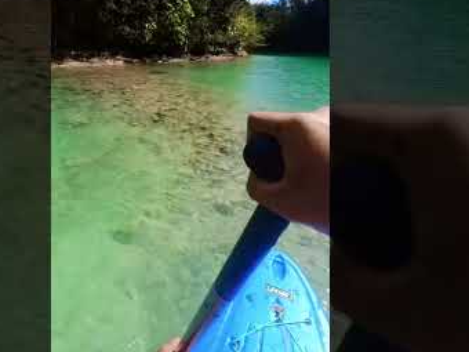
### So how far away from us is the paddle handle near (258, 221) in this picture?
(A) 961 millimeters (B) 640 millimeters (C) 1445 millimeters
B

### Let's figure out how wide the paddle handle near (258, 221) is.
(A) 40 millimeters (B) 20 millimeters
A

